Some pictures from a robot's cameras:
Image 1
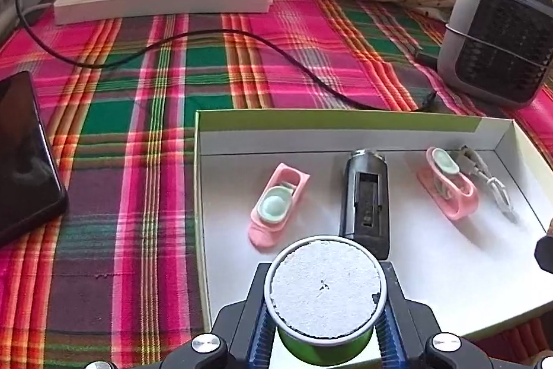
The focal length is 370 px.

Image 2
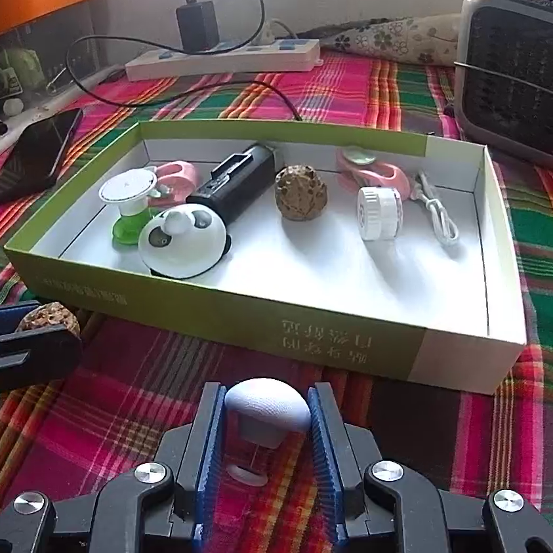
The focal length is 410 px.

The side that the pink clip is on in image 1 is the right.
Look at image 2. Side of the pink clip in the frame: left.
